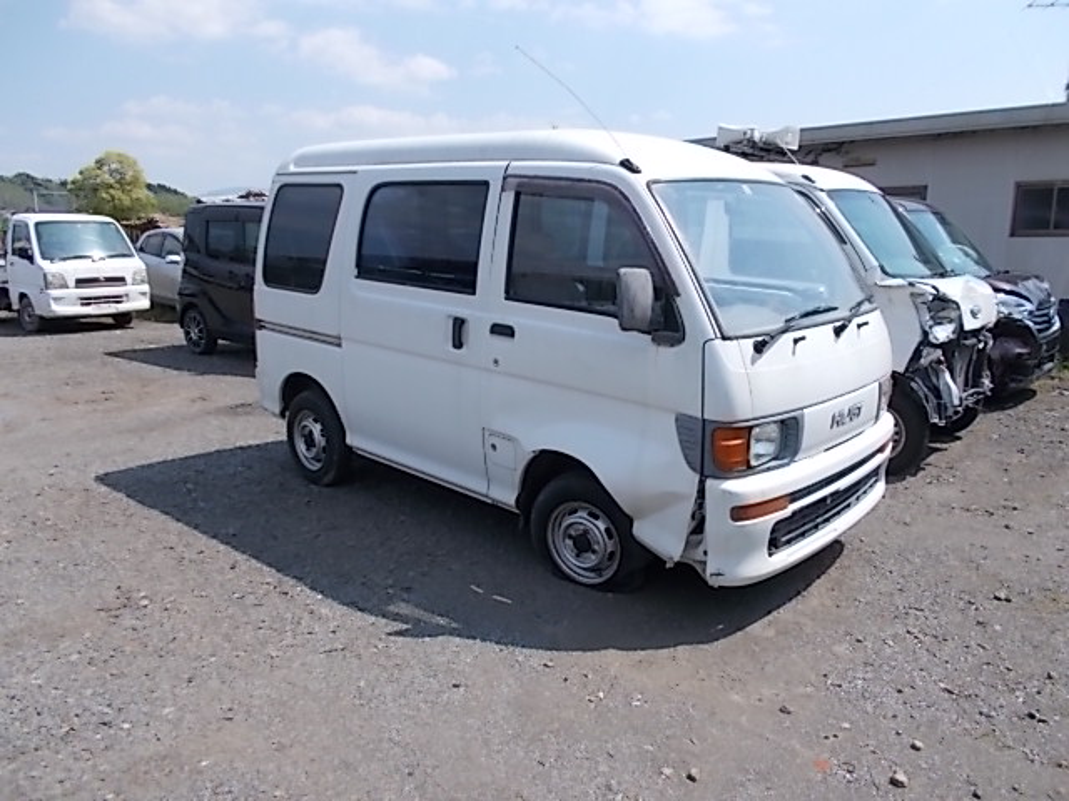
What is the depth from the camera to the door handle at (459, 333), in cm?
330.4
